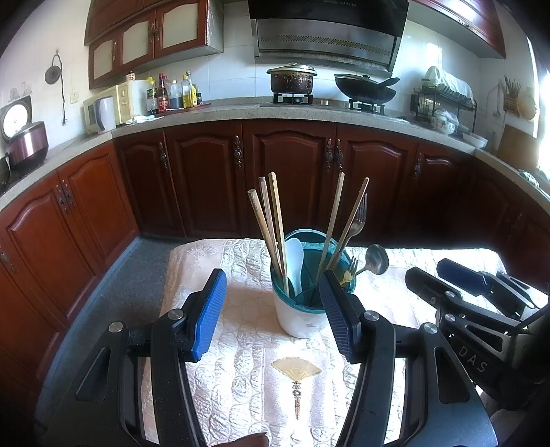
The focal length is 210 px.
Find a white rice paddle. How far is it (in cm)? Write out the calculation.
Position in the image: (296, 258)
Edges: (293, 237), (297, 294)
Span in the image = √((297 − 293)² + (294 − 237)²) = 57 px
Actual span ≈ 8.9 cm
Depth = focal length × actual span / span in the image = 210 × 8.9 / 57 = 32.8 cm
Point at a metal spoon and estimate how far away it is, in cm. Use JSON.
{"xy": [376, 260], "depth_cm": 23.3}
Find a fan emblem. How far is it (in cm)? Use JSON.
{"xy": [296, 366], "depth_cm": 27.2}
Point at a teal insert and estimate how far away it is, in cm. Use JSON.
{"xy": [310, 299], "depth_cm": 30.3}
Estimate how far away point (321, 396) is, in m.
0.226
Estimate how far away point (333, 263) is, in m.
0.308
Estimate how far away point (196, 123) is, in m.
0.843
